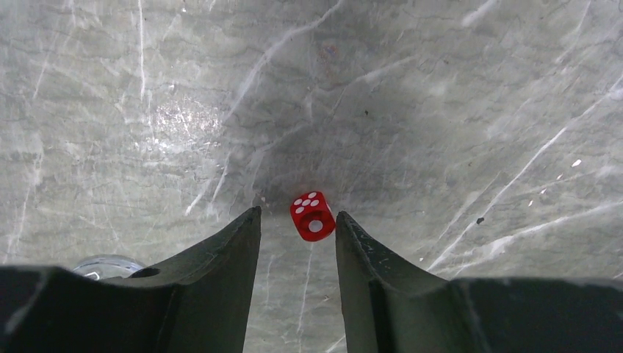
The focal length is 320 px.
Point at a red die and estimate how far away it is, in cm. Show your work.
Position in the image: (310, 211)
Edge pixels: (301, 195), (323, 238)
Span in pixels = sqrt((323 - 301)**2 + (238 - 195)**2) = 48 px
Actual span ~ 2.3 cm
Distance from the camera = focal length * actual span / span in pixels = 320 * 2.3 / 48 = 15.3 cm
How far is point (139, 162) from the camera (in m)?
0.143
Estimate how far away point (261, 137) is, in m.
0.142
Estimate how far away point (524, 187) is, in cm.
16.9
